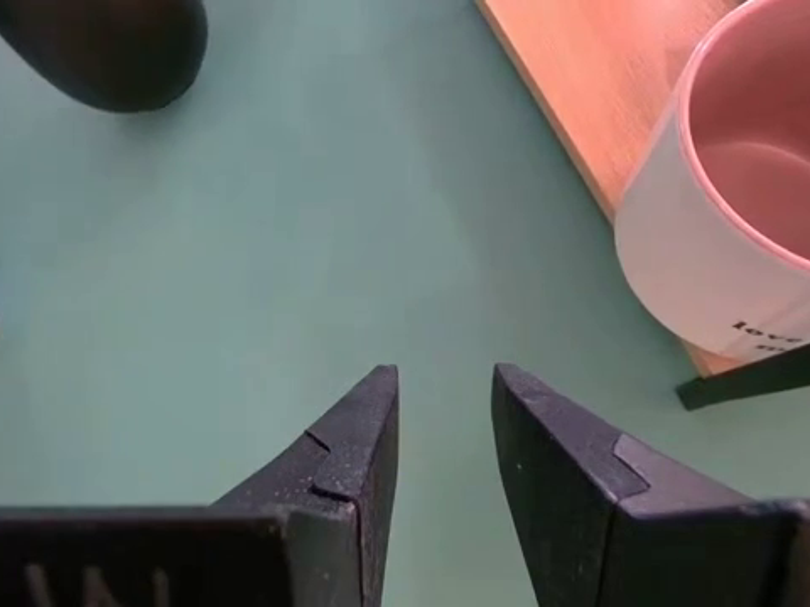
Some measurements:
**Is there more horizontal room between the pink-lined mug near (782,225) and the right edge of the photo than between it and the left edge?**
no

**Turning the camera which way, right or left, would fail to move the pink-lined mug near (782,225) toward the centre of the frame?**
left

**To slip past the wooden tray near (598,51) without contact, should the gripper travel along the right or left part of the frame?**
left

